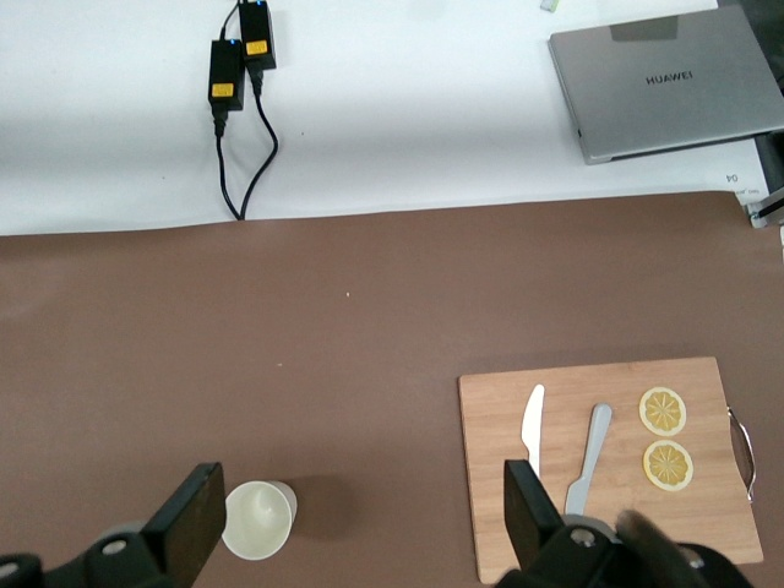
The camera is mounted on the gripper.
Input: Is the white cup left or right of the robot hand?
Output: left
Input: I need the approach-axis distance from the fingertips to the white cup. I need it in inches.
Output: 14.1
